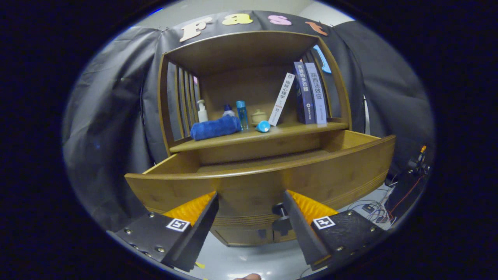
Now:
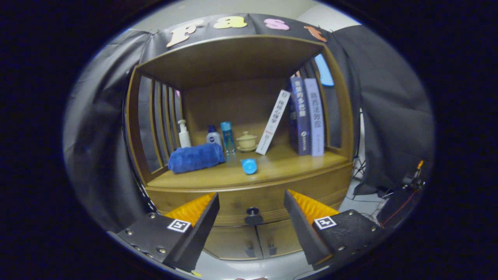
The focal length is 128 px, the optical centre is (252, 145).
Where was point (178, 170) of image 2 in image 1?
[200, 136]
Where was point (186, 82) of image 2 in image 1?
[203, 70]
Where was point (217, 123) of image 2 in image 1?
[232, 102]
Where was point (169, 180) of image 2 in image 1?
[190, 145]
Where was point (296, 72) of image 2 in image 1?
[299, 60]
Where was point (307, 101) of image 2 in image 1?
[308, 79]
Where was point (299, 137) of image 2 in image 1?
[305, 108]
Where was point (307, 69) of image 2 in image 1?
[308, 56]
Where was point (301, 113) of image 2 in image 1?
[304, 89]
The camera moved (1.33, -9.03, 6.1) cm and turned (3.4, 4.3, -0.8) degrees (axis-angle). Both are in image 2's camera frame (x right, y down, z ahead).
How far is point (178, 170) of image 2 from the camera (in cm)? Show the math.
In image 1: (200, 136)
Lens distortion: too large to triangulate
Estimated depth ≈ 30.4 cm
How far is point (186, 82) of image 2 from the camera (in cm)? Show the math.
In image 1: (203, 70)
Lens distortion: too large to triangulate
Estimated depth ≈ 41.3 cm
